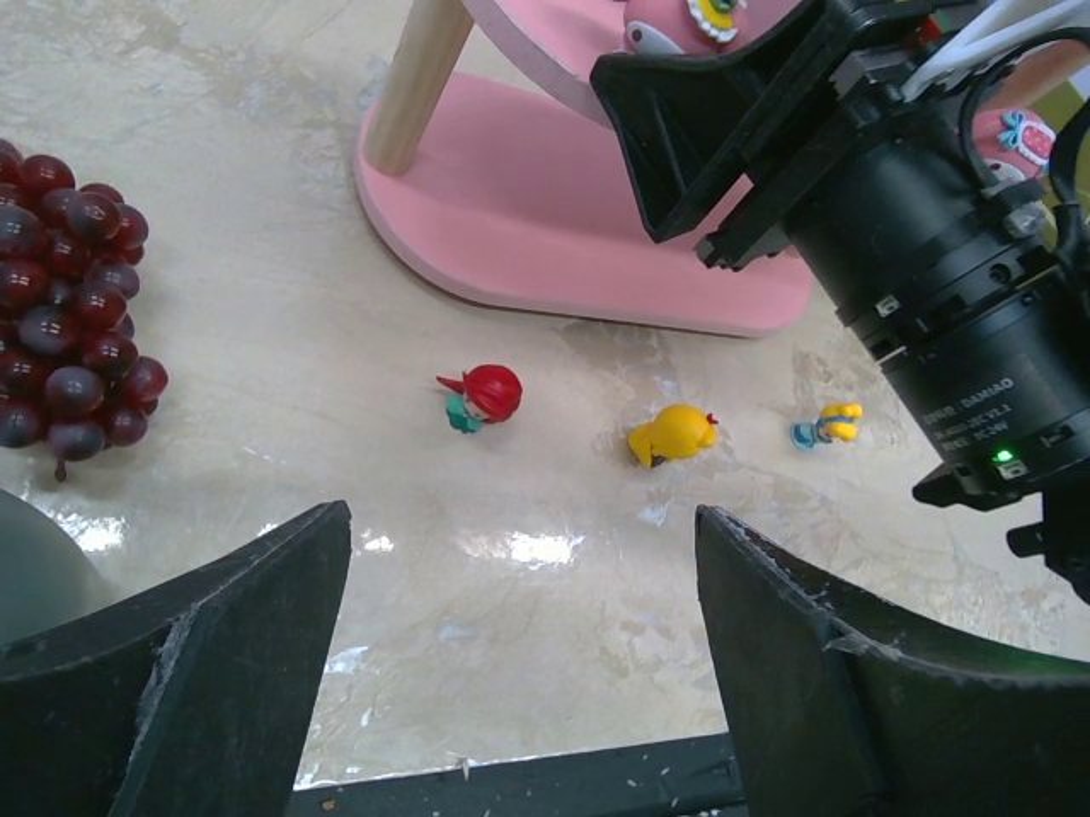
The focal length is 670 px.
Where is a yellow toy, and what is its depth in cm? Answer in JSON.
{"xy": [683, 429], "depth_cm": 42.1}
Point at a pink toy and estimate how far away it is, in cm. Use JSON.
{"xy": [659, 26], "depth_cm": 23.9}
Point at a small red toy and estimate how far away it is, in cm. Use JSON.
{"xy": [486, 399], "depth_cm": 37.2}
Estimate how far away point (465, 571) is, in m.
0.378
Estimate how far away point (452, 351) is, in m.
0.422
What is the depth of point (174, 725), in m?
0.077
